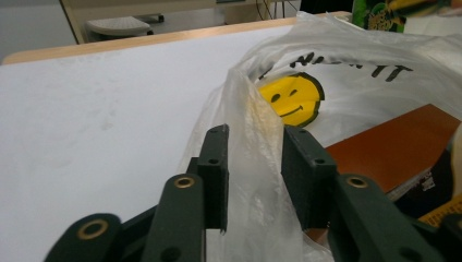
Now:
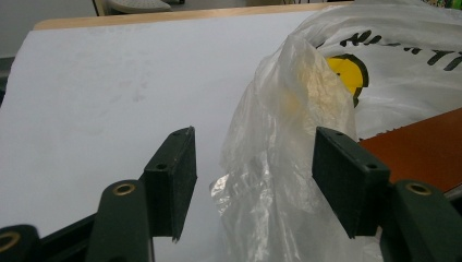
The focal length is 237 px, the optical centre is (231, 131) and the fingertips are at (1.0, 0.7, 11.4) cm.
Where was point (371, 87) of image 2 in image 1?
[328, 100]
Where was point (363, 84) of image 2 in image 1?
[320, 98]
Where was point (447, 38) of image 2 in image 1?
[378, 55]
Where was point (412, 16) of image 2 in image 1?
[347, 38]
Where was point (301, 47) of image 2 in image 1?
[238, 80]
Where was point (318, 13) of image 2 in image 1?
[260, 44]
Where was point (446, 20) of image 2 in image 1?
[373, 41]
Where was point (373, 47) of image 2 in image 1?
[320, 65]
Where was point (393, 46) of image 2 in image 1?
[337, 64]
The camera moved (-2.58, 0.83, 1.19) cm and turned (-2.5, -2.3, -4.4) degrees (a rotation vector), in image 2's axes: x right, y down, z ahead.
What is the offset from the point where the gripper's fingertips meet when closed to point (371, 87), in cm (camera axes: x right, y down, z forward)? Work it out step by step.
Match in image 1: (328, 100)
Lens distortion: small
With the camera's turn undone = (328, 100) rotated by (2.5, 2.3, 4.4) degrees = (342, 97)
Parallax in x = 342 − 371 = -29 px
Pixels from centre = 342 − 231 = 111 px
Depth = (focal length × move right − pixels from centre × move ahead) / parallax = (237 × (-2.58) − 111 × 1.19) / (-29) = (-611.46 − 132.09) / (-29) = -743.55 / (-29) = 25.6 cm
Right of the camera = (x − centre x) × depth / focal length = (371 − 231) × 25.6 / 237 = 15.1 cm
Down from the camera = (y − centre y) × depth / focal length = (87 − 131) × 25.6 / 237 = -4.8 cm
From the fingertips = (right, down, depth) − fingertips = (15.1, -4.8, 25.6) − (1.0, 0.7, 11.4) = (14.1, -5.5, 14.2) cm
Between the fingers? no
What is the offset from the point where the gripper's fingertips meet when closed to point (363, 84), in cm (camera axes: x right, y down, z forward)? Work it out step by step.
Match in image 1: (320, 98)
Lens distortion: small
With the camera's turn undone = (320, 98) rotated by (2.5, 2.3, 4.4) degrees = (334, 94)
Parallax in x = 334 − 363 = -29 px
Pixels from centre = 334 − 231 = 103 px
Depth = (focal length × move right − pixels from centre × move ahead) / parallax = (237 × (-2.58) − 103 × 1.19) / (-29) = (-611.46 − 122.57) / (-29) = -734.03 / (-29) = 25.3 cm
Right of the camera = (x − centre x) × depth / focal length = (363 − 231) × 25.3 / 237 = 14.1 cm
Down from the camera = (y − centre y) × depth / focal length = (84 − 131) × 25.3 / 237 = -5.0 cm
From the fingertips = (right, down, depth) − fingertips = (14.1, -5.0, 25.3) − (1.0, 0.7, 11.4) = (13.1, -5.7, 13.9) cm
Between the fingers? no
